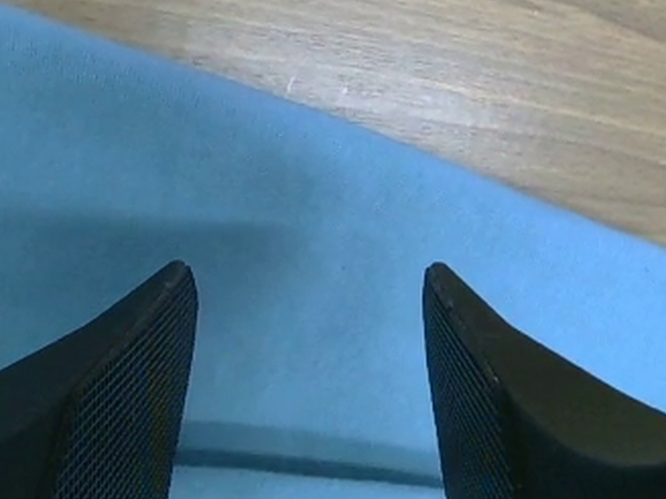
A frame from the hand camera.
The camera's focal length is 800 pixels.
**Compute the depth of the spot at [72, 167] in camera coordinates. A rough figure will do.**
15 cm

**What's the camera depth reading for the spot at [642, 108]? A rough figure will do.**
22 cm

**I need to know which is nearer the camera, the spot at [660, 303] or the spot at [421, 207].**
the spot at [421, 207]

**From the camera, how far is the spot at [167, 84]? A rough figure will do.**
16 cm

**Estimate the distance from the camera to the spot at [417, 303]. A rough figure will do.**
19 cm

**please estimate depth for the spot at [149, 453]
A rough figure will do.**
11 cm

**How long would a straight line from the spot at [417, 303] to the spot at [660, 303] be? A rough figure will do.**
8 cm

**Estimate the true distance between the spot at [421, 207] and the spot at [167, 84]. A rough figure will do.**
7 cm

